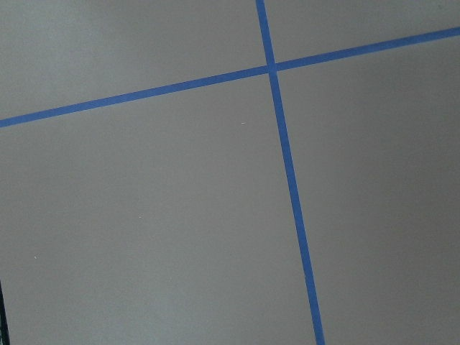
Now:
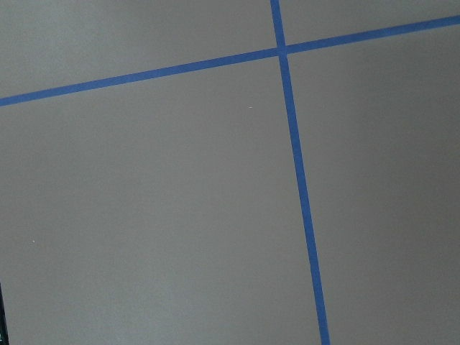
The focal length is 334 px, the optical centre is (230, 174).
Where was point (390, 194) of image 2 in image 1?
[380, 203]
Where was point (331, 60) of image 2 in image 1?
[319, 76]
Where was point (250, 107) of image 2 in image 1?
[243, 122]
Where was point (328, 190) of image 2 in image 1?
[320, 200]
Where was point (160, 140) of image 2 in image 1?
[157, 156]
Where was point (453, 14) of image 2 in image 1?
[434, 28]
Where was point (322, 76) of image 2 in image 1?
[311, 91]
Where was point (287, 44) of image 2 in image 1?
[276, 61]
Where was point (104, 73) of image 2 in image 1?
[102, 93]
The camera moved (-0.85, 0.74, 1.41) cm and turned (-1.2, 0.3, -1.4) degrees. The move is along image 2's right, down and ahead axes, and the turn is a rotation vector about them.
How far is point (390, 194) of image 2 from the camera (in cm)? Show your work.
Match in image 1: (380, 203)
Lens distortion: small
Corrected for the turn = (380, 203) rotated by (1.2, -0.3, 1.4) degrees = (377, 200)
Disparity in x = 377 - 390 = -13 px
Pixels from centre = 377 - 230 = 147 px
Depth = (focal length * move right - pixels from centre * move ahead) / disparity = (334 * (-0.85) - 147 * 1.41) / (-13) = (-283.9 - 207.27) / (-13) = -491.17 / (-13) = 37.8 cm
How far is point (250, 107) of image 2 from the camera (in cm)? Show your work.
Match in image 1: (243, 122)
Lens distortion: small
Corrected for the turn = (243, 122) rotated by (1.2, -0.3, 1.4) degrees = (243, 115)
Disparity in y = 115 - 107 = 8 px, too small to triangulate
Estimated depth ~ 39.5 cm
